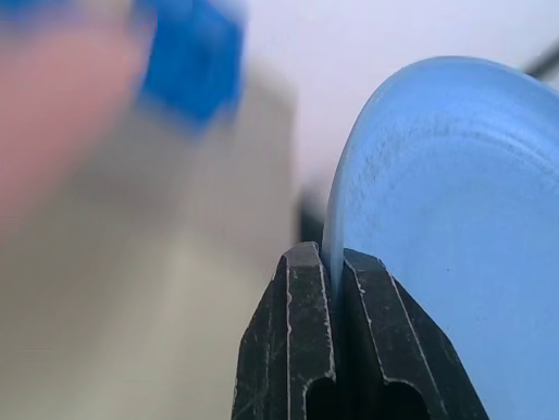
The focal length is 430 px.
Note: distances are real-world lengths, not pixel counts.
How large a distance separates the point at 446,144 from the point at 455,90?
0.022 metres

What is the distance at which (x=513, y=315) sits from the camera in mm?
136

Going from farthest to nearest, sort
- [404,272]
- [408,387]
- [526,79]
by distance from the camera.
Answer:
[526,79]
[404,272]
[408,387]

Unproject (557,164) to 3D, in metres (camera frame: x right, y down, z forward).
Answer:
(0.121, -0.020, 0.183)

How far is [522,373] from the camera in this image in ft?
0.414

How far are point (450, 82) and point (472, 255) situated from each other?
0.065 meters

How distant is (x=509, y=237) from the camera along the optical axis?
15.2 cm

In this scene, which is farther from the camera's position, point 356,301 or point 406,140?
point 406,140

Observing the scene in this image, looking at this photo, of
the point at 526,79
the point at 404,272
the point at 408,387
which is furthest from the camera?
the point at 526,79

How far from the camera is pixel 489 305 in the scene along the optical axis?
0.133 metres

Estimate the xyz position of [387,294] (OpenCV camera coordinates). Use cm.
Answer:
(1.8, 1.4, 7.2)

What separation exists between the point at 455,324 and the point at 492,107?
0.314 feet

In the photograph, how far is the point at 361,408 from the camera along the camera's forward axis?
62 millimetres

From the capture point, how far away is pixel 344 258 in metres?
0.083

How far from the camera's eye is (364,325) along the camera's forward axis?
0.218 feet

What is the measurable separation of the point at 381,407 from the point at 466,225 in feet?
0.331

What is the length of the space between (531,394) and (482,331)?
0.075ft

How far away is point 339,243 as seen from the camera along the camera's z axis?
8.4 cm

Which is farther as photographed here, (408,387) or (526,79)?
(526,79)

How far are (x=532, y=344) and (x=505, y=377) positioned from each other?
19 millimetres

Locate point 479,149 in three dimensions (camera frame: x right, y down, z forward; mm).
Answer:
(78, -24, 165)

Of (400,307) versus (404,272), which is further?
(404,272)

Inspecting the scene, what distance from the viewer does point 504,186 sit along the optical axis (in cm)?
16.4
